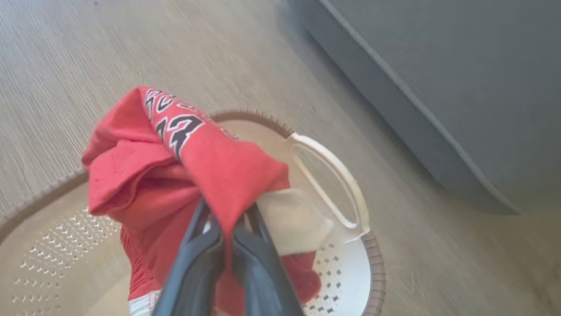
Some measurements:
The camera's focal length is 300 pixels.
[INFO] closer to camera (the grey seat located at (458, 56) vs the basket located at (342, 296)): the basket
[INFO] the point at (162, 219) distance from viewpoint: 12 centimetres
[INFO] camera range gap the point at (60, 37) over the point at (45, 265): 17 centimetres
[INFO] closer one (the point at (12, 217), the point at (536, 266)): the point at (12, 217)
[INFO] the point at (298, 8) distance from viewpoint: 52 centimetres
